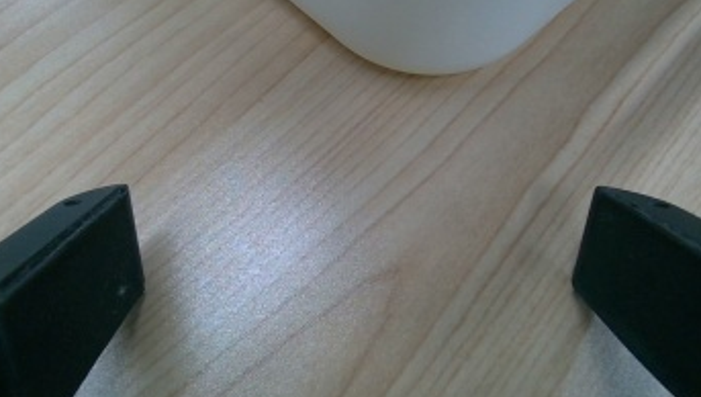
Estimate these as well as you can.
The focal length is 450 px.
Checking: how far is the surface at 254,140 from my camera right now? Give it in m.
In camera coordinates, the surface at 254,140 has a depth of 0.108 m.
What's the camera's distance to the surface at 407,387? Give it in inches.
The z-distance from the camera to the surface at 407,387 is 3.5 in.
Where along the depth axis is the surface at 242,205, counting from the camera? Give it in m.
From the viewpoint of this photo, the surface at 242,205 is 0.101 m away.
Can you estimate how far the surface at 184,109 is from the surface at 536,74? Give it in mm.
In the real scene, the surface at 536,74 and the surface at 184,109 are separated by 92 mm, point to point.
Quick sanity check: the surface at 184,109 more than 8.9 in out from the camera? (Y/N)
N
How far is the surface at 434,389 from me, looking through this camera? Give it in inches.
The estimated depth of the surface at 434,389 from the camera is 3.5 in.
